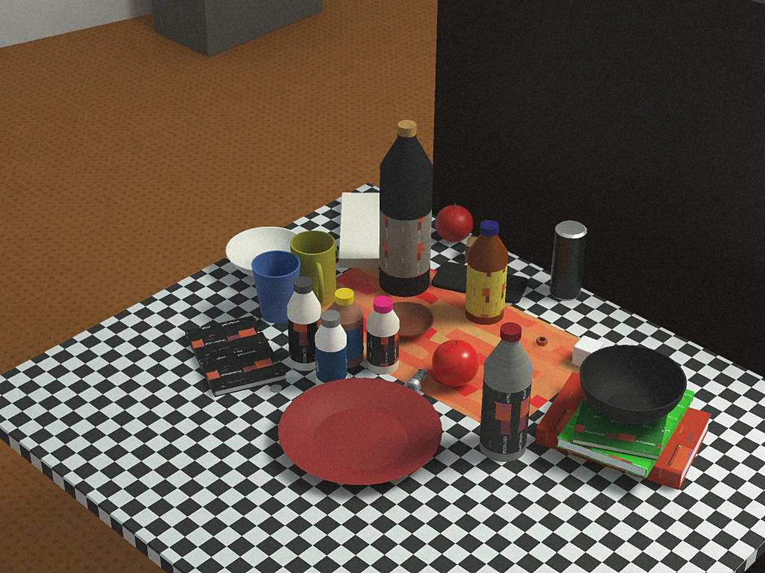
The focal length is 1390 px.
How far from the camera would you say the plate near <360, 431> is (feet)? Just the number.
6.9
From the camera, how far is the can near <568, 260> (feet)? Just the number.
7.7
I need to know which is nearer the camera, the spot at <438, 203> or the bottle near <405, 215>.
bottle near <405, 215>
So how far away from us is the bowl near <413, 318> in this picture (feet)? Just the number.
7.7
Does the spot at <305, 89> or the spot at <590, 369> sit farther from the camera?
spot at <305, 89>
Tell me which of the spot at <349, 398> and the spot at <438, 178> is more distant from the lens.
spot at <438, 178>
